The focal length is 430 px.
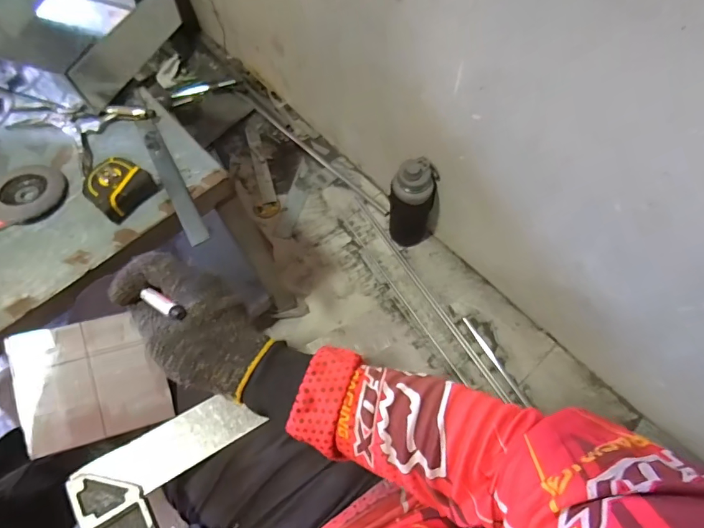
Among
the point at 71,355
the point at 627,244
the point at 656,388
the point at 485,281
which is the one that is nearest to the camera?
the point at 71,355

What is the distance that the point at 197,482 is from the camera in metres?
0.400

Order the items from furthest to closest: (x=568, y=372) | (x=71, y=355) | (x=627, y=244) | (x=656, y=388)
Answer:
(x=568, y=372)
(x=656, y=388)
(x=627, y=244)
(x=71, y=355)

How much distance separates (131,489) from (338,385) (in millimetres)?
188

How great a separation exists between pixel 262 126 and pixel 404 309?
707 millimetres

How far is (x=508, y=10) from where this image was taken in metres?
0.557

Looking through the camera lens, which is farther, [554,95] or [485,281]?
[485,281]

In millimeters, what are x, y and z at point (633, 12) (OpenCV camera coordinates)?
(303, -271, 447)

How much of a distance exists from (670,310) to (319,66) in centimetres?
88.1

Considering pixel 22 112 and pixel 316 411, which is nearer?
pixel 316 411

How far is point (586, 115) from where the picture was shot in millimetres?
569

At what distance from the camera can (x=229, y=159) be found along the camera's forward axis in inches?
49.35

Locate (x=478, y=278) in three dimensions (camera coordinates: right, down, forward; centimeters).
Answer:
(32.8, 3.6, 108.9)

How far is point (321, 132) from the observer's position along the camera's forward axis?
4.195ft

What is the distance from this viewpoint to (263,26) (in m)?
1.119

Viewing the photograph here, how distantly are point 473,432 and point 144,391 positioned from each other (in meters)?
0.280

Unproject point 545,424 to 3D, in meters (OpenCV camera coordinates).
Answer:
(0.140, 0.115, 0.302)

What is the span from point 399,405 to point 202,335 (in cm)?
16.4

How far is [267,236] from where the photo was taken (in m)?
1.159

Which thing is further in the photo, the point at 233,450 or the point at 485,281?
the point at 485,281

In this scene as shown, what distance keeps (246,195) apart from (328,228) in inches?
9.68

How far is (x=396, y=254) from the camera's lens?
3.682 ft

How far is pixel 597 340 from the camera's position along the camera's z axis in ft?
2.880
